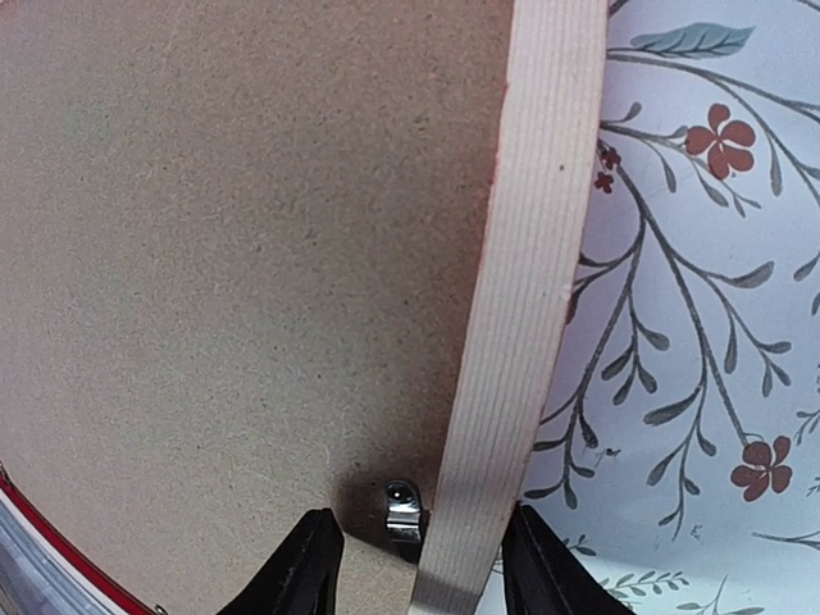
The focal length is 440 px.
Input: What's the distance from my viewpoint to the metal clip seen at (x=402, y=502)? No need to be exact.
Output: 10 cm from the camera.
